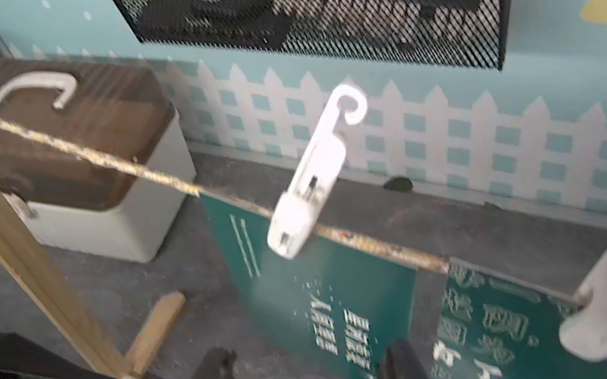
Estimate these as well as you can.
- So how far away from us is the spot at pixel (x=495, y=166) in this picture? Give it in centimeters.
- 71.9cm
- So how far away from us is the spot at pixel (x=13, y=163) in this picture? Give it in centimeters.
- 64.0cm
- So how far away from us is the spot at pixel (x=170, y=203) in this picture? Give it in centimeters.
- 76.7cm
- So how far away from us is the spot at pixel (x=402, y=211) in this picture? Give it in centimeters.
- 73.8cm
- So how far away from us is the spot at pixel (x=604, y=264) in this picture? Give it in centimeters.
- 16.8cm
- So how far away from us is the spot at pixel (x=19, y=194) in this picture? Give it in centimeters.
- 67.4cm
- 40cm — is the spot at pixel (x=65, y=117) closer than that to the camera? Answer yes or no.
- No
